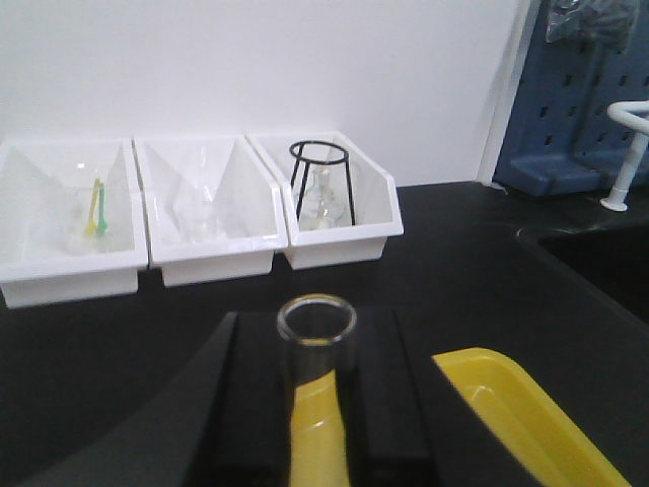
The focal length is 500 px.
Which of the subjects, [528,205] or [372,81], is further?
[528,205]

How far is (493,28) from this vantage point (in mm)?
828

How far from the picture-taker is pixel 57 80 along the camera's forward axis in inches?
24.84

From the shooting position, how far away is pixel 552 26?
0.767 metres

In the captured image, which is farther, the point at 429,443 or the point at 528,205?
the point at 528,205

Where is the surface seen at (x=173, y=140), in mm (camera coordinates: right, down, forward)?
(-202, -117, 714)

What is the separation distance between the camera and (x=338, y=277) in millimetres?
641

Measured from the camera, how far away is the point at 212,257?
0.563 meters

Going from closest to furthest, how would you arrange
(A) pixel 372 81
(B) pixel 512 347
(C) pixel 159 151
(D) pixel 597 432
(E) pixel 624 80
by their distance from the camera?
(D) pixel 597 432 → (B) pixel 512 347 → (C) pixel 159 151 → (A) pixel 372 81 → (E) pixel 624 80

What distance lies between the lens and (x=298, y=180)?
68.3 cm

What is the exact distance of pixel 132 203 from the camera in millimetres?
543

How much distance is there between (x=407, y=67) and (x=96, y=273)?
55.6cm

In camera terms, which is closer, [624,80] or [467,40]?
[467,40]

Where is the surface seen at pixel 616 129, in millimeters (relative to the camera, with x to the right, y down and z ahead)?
(603, -186, 1011)

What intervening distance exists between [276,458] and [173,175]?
0.695m

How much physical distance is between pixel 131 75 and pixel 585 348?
2.118 feet

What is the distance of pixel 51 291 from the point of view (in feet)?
1.744

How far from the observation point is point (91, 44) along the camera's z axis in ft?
2.052

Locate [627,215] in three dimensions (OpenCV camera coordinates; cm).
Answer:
(54.9, -1.1, 88.9)

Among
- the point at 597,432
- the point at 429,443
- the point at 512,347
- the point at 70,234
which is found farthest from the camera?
the point at 70,234

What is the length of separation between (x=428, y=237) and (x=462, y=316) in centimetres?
18.2

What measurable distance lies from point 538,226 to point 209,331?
22.51 inches

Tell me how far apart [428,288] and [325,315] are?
0.558 meters
